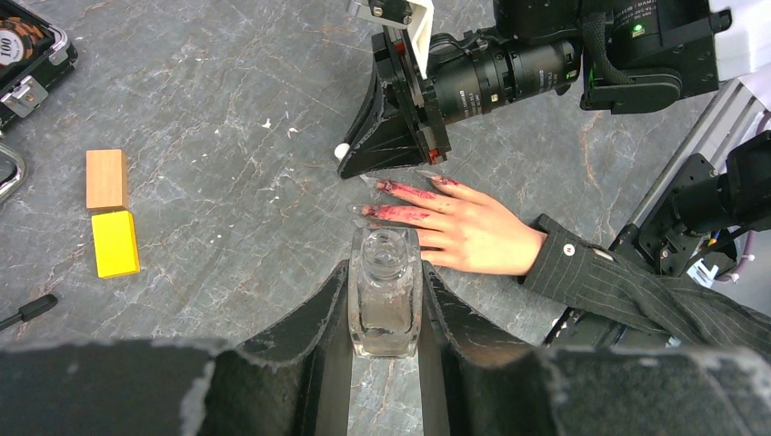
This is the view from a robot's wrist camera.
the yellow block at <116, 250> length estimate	5.0 centimeters.
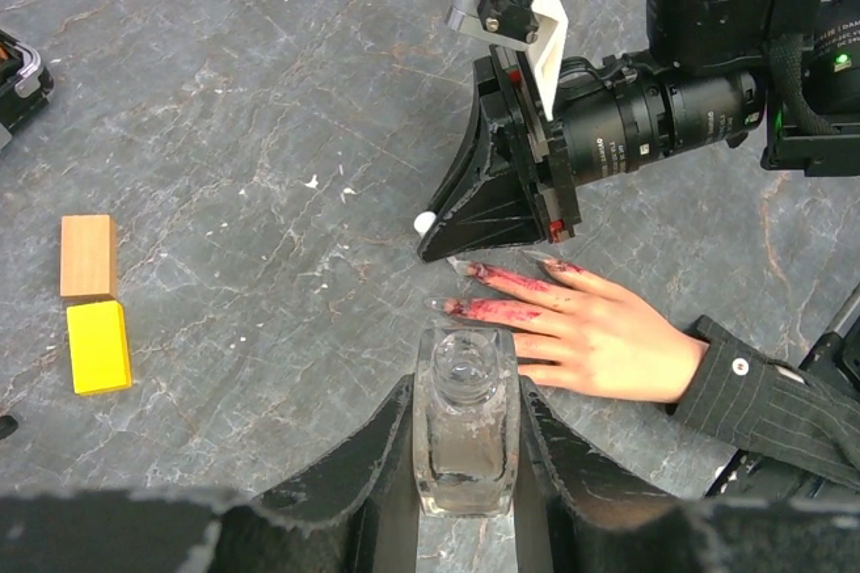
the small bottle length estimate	4.1 centimeters.
